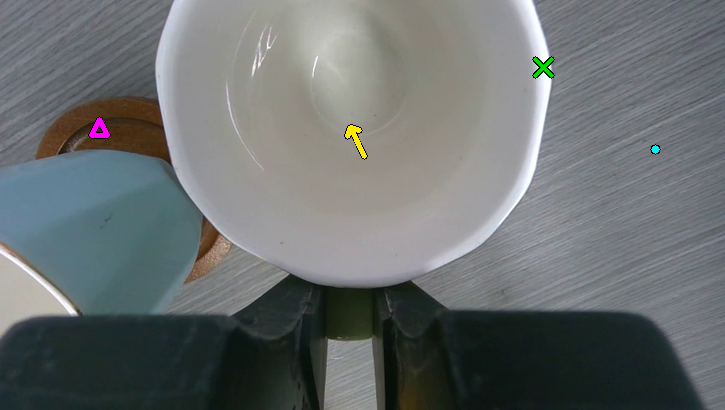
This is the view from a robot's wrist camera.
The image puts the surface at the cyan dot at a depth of 21 cm.
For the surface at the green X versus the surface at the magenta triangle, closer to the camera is the surface at the green X.
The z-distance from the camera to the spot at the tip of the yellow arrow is 18 cm.
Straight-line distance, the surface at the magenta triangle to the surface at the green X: 20 cm.
